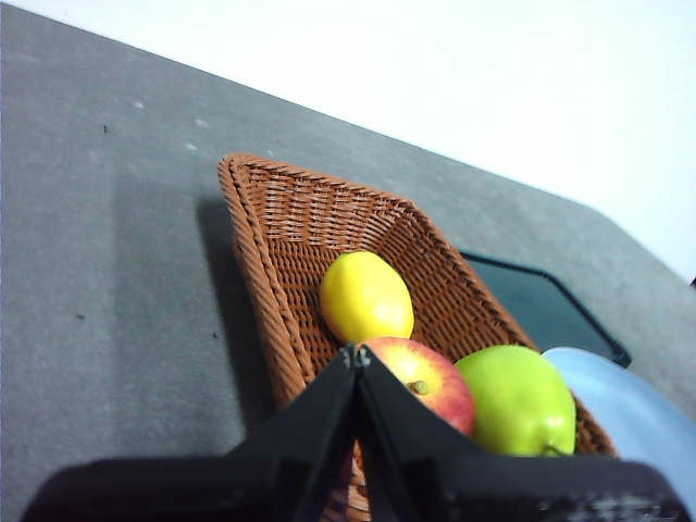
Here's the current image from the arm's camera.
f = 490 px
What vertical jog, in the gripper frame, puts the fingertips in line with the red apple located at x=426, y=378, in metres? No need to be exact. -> Down by 0.06 m.
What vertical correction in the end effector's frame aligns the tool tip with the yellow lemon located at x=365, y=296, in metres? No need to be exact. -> Down by 0.05 m.
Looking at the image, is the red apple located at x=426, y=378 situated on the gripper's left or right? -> Right.
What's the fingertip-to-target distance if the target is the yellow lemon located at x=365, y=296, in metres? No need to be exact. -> 0.18 m.
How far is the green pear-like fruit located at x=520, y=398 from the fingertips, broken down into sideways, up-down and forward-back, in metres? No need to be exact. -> Right by 0.08 m, down by 0.08 m, forward by 0.10 m.
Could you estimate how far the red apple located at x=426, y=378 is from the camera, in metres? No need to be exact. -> 0.23 m.
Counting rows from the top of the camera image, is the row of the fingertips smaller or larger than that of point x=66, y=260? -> Larger.
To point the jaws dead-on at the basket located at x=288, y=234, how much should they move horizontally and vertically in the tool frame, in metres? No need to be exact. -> Left by 0.06 m, down by 0.05 m.
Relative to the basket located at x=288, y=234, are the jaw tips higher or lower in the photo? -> Lower.
